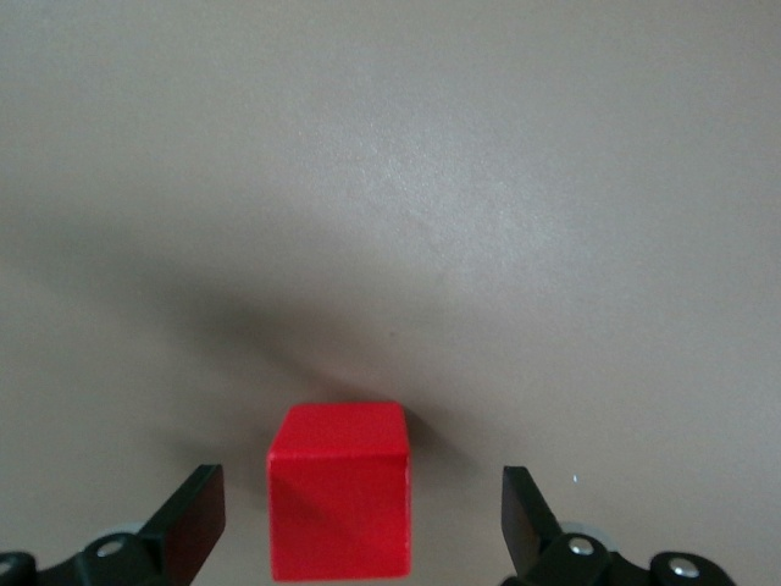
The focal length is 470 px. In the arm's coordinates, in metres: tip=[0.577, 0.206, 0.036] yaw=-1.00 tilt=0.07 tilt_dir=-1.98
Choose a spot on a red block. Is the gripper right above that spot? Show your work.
Red block: pixel (338, 492)
Where the gripper would land: (364, 477)
Gap right in the image ≈ -0.008 m
Gap up in the image ≈ 0.003 m
Image right, in the arm's axes = (cos(yaw), sin(yaw)) = (cos(-1.00), sin(-1.00)) = (0.540, -0.841)
Image up, in the arm's axes = (-sin(yaw), cos(yaw)) = (0.841, 0.540)
Move = gap right * image right + gap up * image up = -0.008 * (0.540, -0.841) + 0.003 * (0.841, 0.540) = (-0.002, 0.008) m
New position = tip + move = (0.577, 0.206) + (-0.002, 0.008) = (0.575, 0.214) m
Length of the move = sqrt((-0.002)^2 + 0.008^2) = 0.008 m
Lined up (within 0.02 m)? 0.008 < 0.02, so yes
